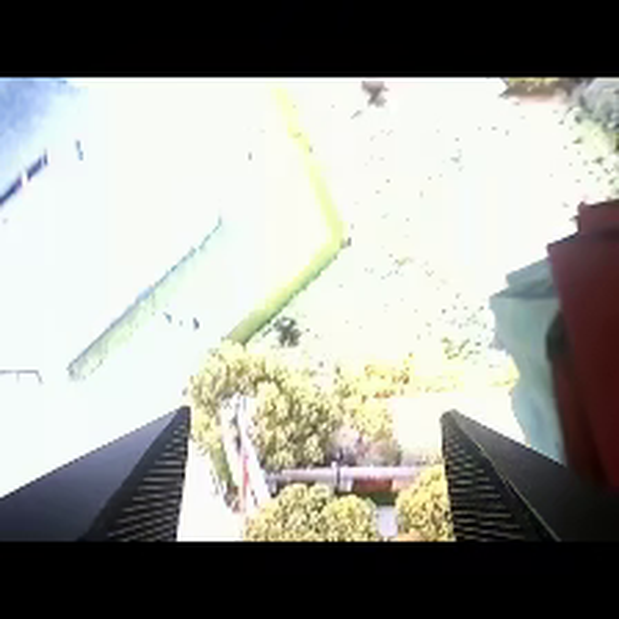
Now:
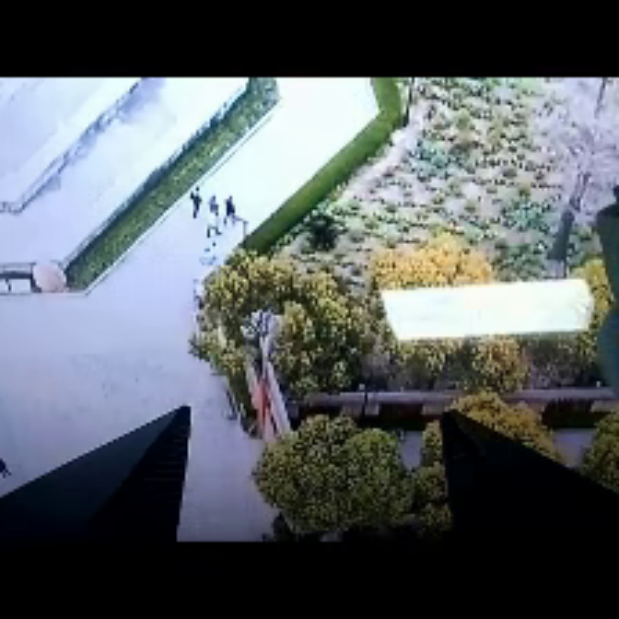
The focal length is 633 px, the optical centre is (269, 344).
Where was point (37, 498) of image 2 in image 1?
on the gripper
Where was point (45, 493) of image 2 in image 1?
on the gripper
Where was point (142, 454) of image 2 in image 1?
on the gripper
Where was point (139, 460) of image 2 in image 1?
on the gripper
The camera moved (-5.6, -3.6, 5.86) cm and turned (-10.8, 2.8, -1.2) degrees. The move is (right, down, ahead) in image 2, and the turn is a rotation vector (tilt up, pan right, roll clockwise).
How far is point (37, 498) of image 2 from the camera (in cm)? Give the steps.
Match in image 1: it moves with the camera, so can't triangulate
Depth by eye ≈ 11.7 cm
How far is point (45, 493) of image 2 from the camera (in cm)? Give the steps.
Match in image 1: it moves with the camera, so can't triangulate
Depth by eye ≈ 11.9 cm
